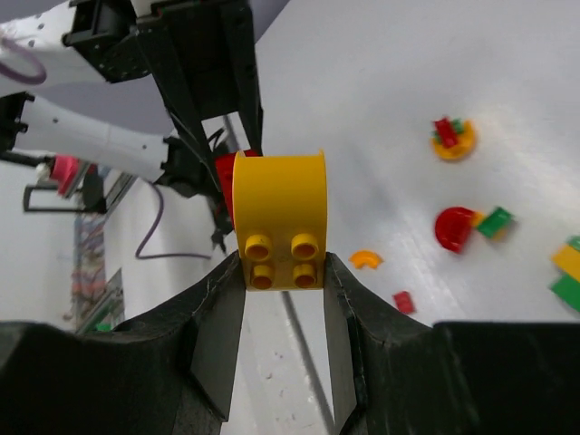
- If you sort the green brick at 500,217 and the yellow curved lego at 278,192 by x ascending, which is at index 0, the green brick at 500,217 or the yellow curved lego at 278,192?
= the yellow curved lego
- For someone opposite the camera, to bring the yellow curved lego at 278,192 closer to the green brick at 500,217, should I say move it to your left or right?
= left
